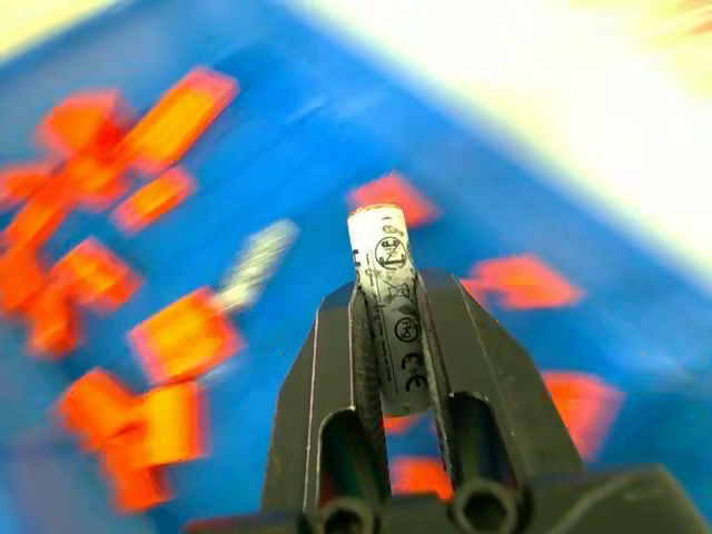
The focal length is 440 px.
In this image, is pixel (280, 246) over 10 inches away from the camera?
Answer: No
Find the distance between pixel (158, 381) and the camera. [inches]
Answer: 7.0
How far off is pixel (227, 195) from pixel (151, 344) in inches?
Answer: 3.2
Please compute the straight-line distance between pixel (280, 246) and pixel (181, 335). [inches]
Answer: 2.4
What distance is pixel (227, 195) from the camera at in inches?
Answer: 8.8
Pixel (264, 221) closer than pixel (181, 335)?
Answer: No
Could you work out the distance between pixel (264, 221) and pixel (158, 381) in inches?
Answer: 3.4
